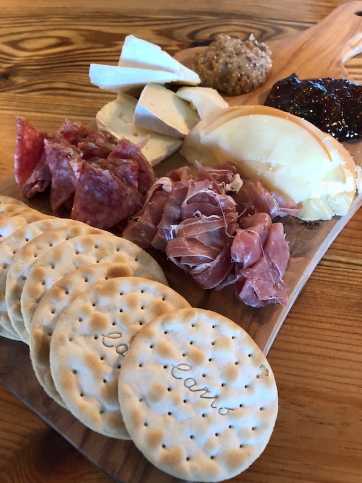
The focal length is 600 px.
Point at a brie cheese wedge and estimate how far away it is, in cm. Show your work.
Position in the image: (126, 77)
Edges: (89, 76), (177, 78)
Span in pixels = sqrt((177 - 89)^2 + (78 - 76)^2) = 88 px
Real span ≈ 5.3 cm
Distance from the camera = focal length * real span / span in pixels = 600 * 5.3 / 88 = 36.1 cm
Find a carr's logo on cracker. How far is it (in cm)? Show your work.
Position in the image: (197, 387)
Edges: (172, 366), (227, 413)
Span in pixels = sqrt((227 - 172)^2 + (413 - 366)^2) = 72 px
Real span ≈ 3.0 cm
Distance from the camera = focal length * real span / span in pixels = 600 * 3.0 / 72 = 25.0 cm
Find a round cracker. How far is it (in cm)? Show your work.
Position in the image: (102, 345)
Edges: (73, 414), (133, 276)
Span in pixels = sqrt((133 - 73)^2 + (414 - 276)^2) = 150 px
Real span ≈ 6.4 cm
Distance from the camera = focal length * real span / span in pixels = 600 * 6.4 / 150 = 25.6 cm
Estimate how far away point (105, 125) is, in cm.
36.0
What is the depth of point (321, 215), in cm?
31.4
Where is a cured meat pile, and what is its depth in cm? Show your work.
Position in the image: (218, 230)
Edges: (148, 192), (285, 268)
Span in pixels = sqrt((285 - 148)^2 + (268 - 192)^2) = 157 px
Real span ≈ 7.8 cm
Distance from the camera = focal length * real span / span in pixels = 600 * 7.8 / 157 = 29.8 cm
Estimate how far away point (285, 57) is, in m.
0.408
